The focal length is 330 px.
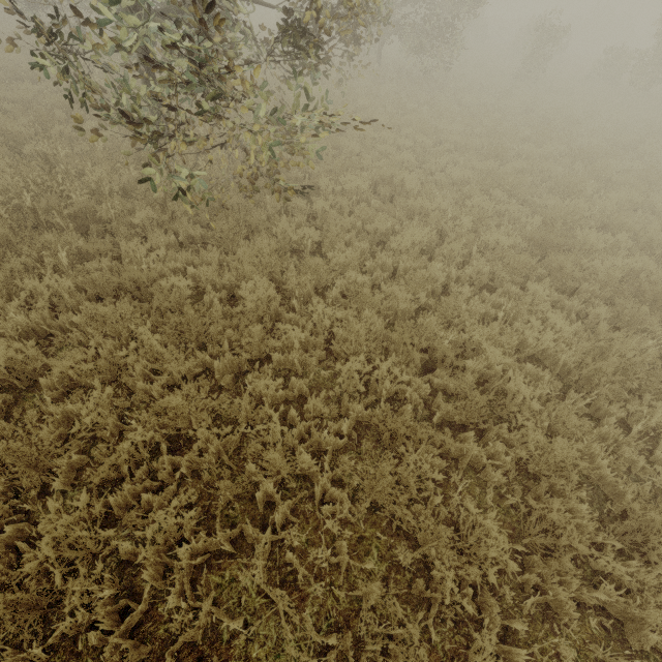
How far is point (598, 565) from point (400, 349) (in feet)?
9.26

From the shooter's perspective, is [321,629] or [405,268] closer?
[321,629]

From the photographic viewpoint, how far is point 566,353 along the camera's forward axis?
4.68 metres

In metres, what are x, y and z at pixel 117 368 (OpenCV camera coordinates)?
(-2.70, 0.48, 4.19)

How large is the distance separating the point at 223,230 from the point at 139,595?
5.11 meters

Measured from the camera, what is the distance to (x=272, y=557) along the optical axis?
10.3 feet

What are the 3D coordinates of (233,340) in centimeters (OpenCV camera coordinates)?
(-127, 13, 430)

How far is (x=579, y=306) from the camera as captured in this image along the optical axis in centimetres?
563

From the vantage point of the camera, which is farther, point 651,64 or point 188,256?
point 651,64

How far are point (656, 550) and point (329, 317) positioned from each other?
427cm

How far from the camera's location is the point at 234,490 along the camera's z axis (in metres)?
3.40

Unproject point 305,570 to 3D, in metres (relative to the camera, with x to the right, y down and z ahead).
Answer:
(-0.24, 2.24, 3.10)

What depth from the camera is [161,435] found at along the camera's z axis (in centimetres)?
362

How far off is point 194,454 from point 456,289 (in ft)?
15.3

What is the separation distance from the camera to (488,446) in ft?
12.9

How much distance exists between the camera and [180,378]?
4.11 metres

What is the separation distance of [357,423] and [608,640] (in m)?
2.92

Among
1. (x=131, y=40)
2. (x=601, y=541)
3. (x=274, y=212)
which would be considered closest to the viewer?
(x=601, y=541)

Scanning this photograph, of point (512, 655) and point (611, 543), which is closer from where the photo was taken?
point (512, 655)

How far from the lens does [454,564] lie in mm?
2797

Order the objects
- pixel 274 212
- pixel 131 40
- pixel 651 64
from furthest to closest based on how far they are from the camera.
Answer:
pixel 651 64 > pixel 274 212 > pixel 131 40

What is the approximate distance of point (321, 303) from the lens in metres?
4.92

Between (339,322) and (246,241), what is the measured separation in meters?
2.43
